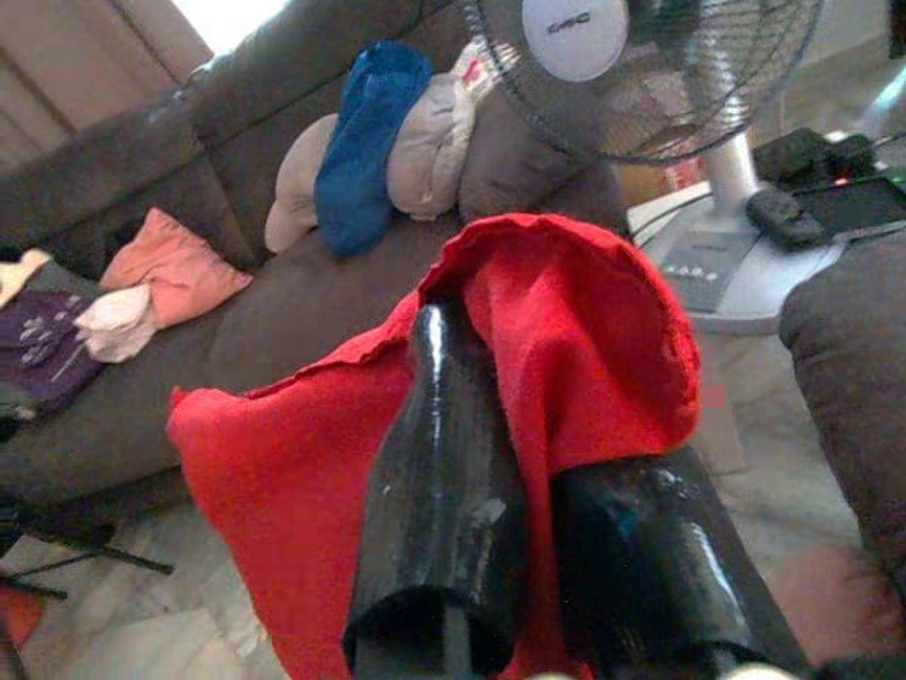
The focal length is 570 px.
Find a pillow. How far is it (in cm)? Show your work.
Pixel: (429, 152)
Opposite edges: (413, 217), (447, 74)
Size in pixels = sqrt((447 - 413)^2 + (217 - 74)^2) = 147 px
Actual size ≈ 28.1 cm
Distance from the camera = focal length * actual size / size in pixels = 570 * 28.1 / 147 = 109.0 cm
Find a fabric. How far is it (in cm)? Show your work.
Pixel: (388, 78)
Opposite edges: (338, 256), (396, 44)
Size in pixels = sqrt((396 - 338)^2 + (256 - 44)^2) = 220 px
Actual size ≈ 43.4 cm
Distance from the camera = focal length * actual size / size in pixels = 570 * 43.4 / 220 = 112.4 cm
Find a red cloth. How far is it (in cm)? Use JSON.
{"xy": [581, 322], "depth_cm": 6.4}
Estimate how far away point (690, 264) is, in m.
0.745
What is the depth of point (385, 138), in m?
1.059
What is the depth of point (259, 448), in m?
0.124
